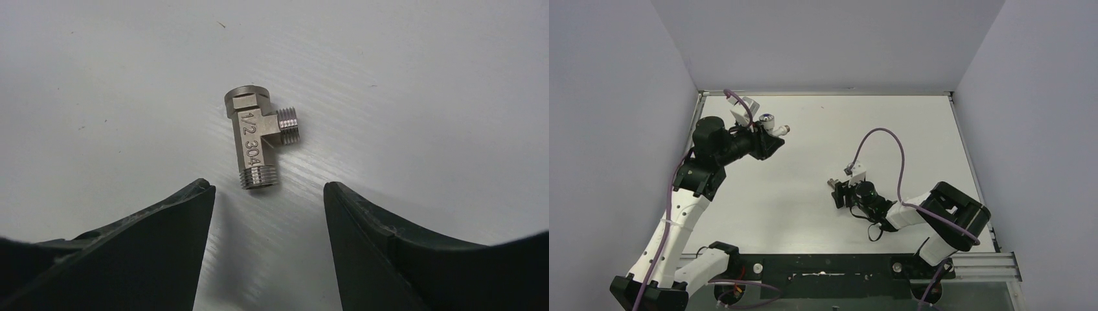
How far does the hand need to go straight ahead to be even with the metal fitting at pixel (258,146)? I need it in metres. 0.015
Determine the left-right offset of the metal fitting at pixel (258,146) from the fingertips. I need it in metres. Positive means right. -0.005
